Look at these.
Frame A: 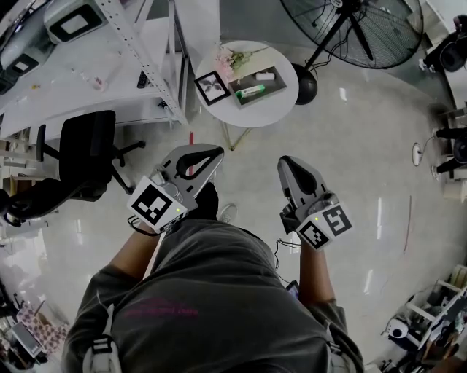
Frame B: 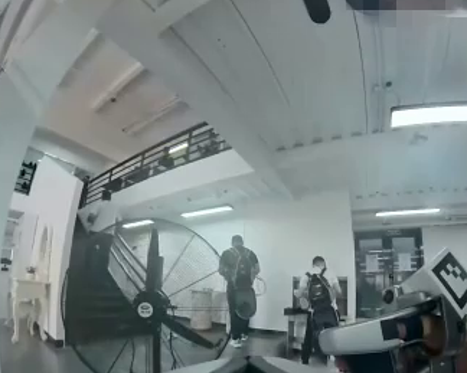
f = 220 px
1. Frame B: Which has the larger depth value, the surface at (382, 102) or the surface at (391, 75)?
surface at (382, 102)
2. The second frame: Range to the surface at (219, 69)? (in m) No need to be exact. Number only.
2.1
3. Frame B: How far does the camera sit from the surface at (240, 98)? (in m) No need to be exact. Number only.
2.4
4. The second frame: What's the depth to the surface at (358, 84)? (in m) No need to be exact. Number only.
2.0
